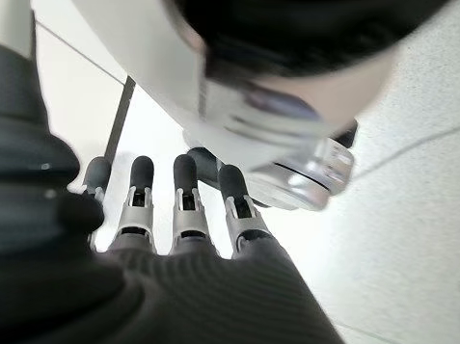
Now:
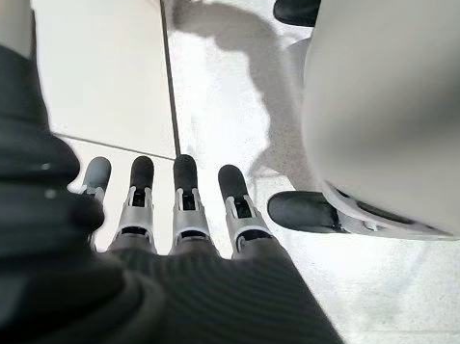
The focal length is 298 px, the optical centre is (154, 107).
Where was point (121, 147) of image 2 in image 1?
[60, 42]
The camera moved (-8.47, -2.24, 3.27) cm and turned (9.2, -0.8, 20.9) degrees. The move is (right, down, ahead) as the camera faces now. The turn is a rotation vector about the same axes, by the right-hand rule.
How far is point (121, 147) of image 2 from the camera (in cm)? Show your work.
Same point in image 1: (60, 42)
Lens distortion: small
Corrected for the turn = (60, 42) rotated by (-9.2, 0.8, -20.9) degrees = (57, 126)
Disparity in x = 57 − 121 = -64 px
Pixels from centre = 57 − 154 = -97 px
Depth = (focal length × move right − pixels from centre × move ahead) / disparity = (298 × (-8.47) − (-97) × 3.27) / (-64) = (-2524.06 − (-317.19)) / (-64) = -2206.87 / (-64) = 34.5 cm
